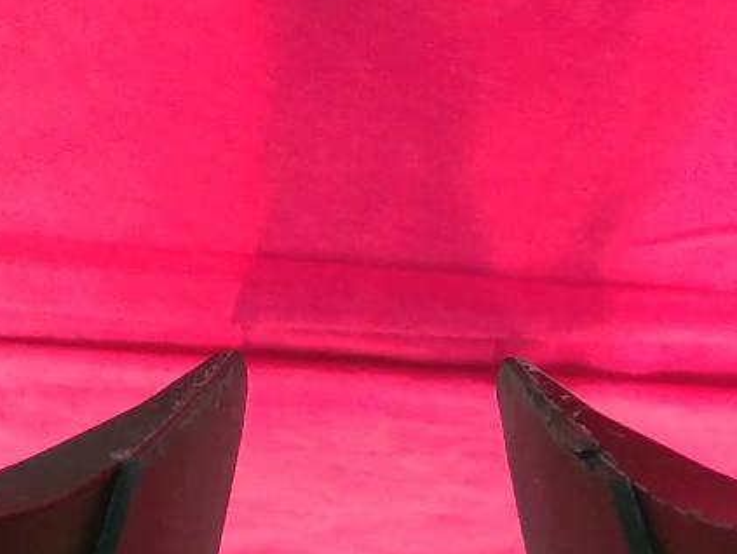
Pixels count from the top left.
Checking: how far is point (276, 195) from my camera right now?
5.4 inches
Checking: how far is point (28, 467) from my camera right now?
3.3 inches
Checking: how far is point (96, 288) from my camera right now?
5.9 inches
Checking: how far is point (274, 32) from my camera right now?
4.8 inches
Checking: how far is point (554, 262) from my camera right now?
5.6 inches
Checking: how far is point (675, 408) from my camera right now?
6.2 inches
